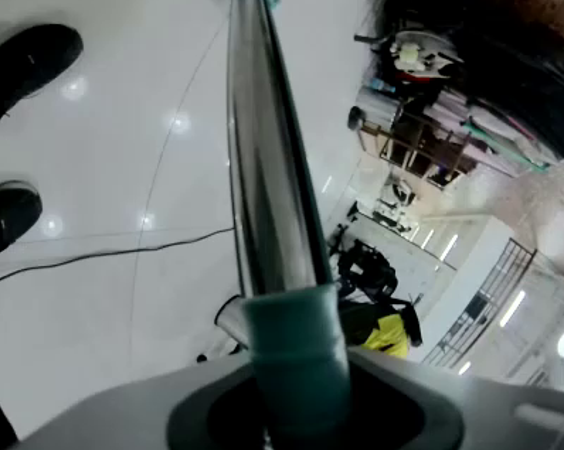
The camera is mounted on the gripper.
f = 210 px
Q: distance between the spot at x=430, y=112 and the teal plastic collar near x=296, y=345? [centimeters]
189.1 cm
Camera-to-teal plastic collar near x=296, y=345 range? [centimeters]
6.3 cm
Need to know the nearer one: the spot at x=206, y=329 or the spot at x=148, y=358.
the spot at x=148, y=358
For my depth test, please say which of the spot at x=165, y=198 and the spot at x=430, y=112 is the farther object.
the spot at x=430, y=112
is the spot at x=163, y=152 closer than 20 cm to the camera
True or false?
false
What is the direct line distance between the spot at x=203, y=146 and the spot at x=148, y=358? [centimeters]
89.2 cm
